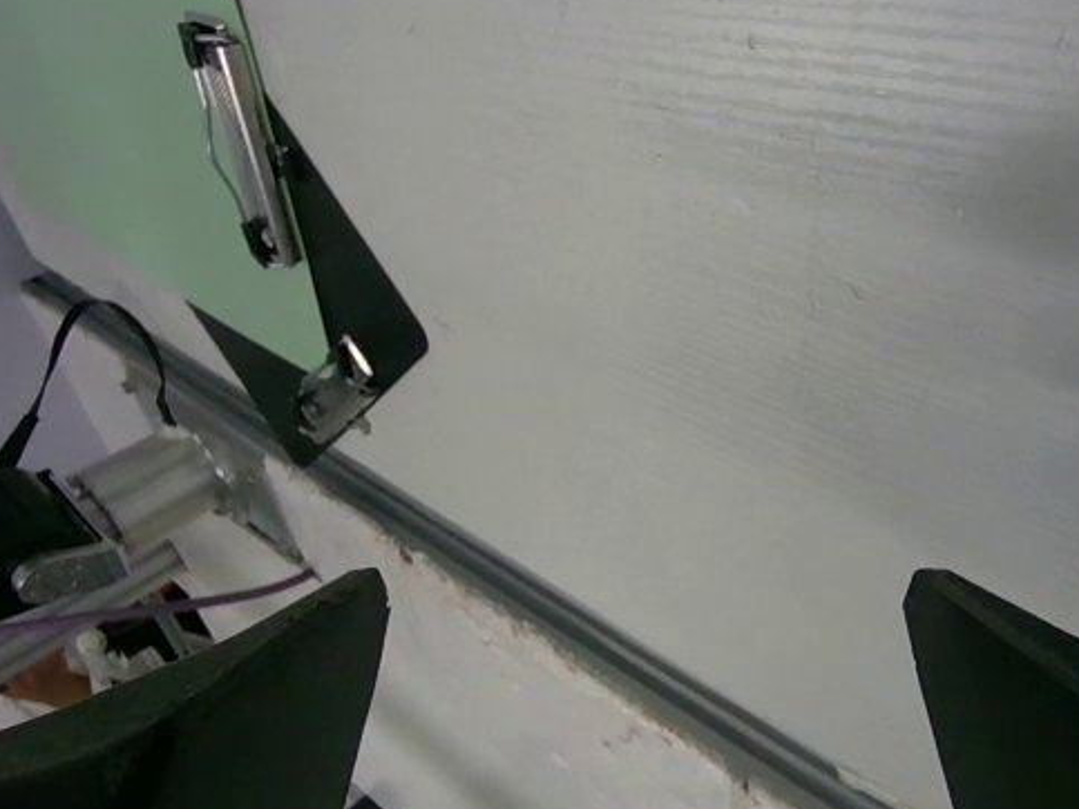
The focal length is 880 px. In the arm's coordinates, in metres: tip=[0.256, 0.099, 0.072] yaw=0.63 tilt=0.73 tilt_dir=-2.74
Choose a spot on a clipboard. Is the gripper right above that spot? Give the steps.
Clipboard: at (94, 45)
Spot straight below the gripper: (896, 370)
Offset right in the image ≈ -0.386 m
Offset up in the image ≈ 0.010 m
Image right, in the arm's axes = (cos(yaw), sin(yaw)) = (cos(0.63), sin(0.63)) = (0.808, 0.589)
Image up, in the arm's axes = (-sin(yaw), cos(yaw)) = (-0.589, 0.808)
Move = offset right × image right + offset up × image up = -0.386 × (0.808, 0.589) + 0.010 × (-0.589, 0.808) = (-0.318, -0.219) m
New position = tip + move = (0.256, 0.099) + (-0.318, -0.219) = (-0.062, -0.120) m
Distance to move = √((-0.318)² + (-0.219)²) = 0.386 m
Lined up (within 0.02 m)? 0.386 ≥ 0.02, so no
